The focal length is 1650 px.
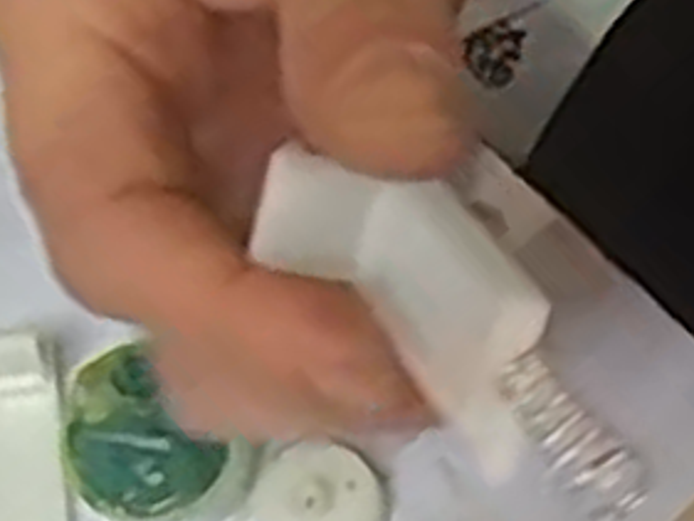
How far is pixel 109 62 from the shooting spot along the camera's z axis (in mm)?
212

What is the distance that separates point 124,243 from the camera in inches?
7.76

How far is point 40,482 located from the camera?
0.998 ft

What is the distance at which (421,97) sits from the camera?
187 millimetres
